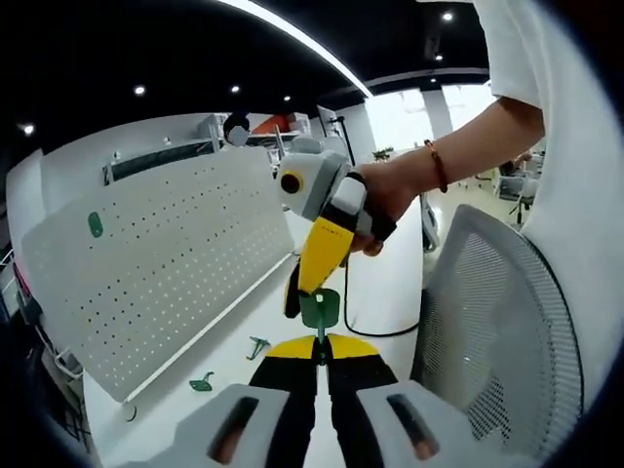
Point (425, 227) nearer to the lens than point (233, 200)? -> No
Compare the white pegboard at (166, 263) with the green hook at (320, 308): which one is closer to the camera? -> The green hook
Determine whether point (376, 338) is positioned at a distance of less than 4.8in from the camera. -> No
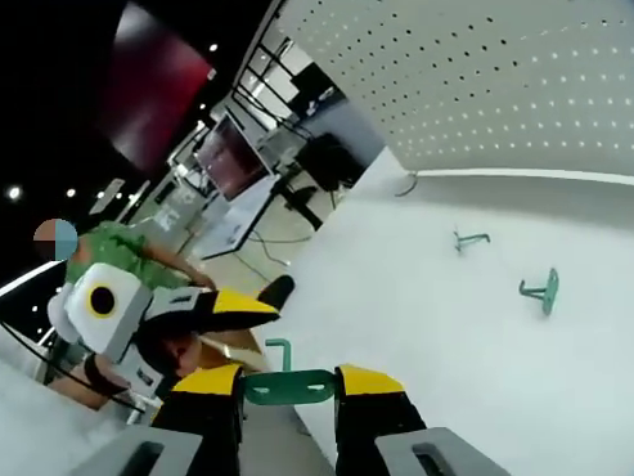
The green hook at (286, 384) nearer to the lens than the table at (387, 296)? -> Yes
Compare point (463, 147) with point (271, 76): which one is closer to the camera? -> Point (463, 147)
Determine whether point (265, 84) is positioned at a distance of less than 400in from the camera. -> Yes
